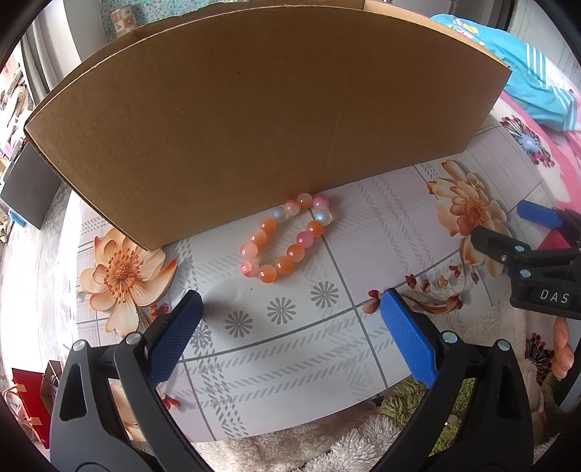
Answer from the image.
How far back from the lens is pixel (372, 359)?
The camera is 10.0 cm from pixel (372, 359).
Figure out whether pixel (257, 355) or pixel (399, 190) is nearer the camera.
Should be pixel (257, 355).
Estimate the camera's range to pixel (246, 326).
Close to 10.9 cm.
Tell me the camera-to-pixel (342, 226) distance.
The depth is 13.5 cm.
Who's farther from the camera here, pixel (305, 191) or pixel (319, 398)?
Pixel (305, 191), by depth.
